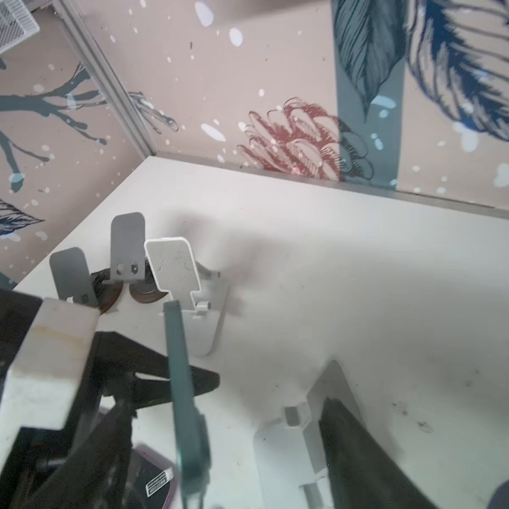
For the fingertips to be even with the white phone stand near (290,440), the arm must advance 0.109 m.
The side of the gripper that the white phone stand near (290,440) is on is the right.
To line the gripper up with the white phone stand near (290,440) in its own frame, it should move 0.059 m to the right and 0.187 m down.
